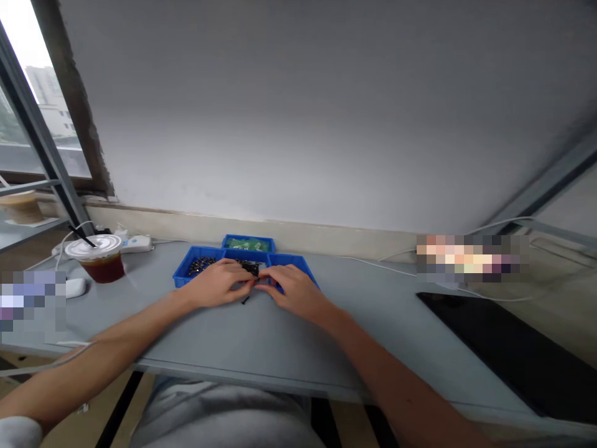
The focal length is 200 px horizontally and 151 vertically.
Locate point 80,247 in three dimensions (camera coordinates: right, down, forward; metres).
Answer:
(-0.431, 0.065, 0.282)

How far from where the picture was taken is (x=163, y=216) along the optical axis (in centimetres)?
50.1

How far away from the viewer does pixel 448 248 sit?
0.674 m

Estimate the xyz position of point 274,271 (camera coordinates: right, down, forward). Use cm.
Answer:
(-4.3, 10.9, 34.3)

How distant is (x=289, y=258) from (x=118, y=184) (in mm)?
552

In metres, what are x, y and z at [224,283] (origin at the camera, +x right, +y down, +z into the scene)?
(-0.122, 0.134, 0.312)

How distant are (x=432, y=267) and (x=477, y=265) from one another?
8.2 cm

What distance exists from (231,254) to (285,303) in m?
0.232

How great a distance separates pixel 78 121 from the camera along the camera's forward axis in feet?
1.088

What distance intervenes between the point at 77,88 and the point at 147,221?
443 mm

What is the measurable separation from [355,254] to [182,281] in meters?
0.518

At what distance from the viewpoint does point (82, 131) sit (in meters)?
0.343

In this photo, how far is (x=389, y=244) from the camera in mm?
693

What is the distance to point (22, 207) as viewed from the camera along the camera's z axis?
33.4cm

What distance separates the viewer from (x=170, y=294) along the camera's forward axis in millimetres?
285

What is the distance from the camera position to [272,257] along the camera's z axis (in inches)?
20.53

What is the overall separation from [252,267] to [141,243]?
0.333 metres

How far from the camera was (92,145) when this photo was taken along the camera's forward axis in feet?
1.187
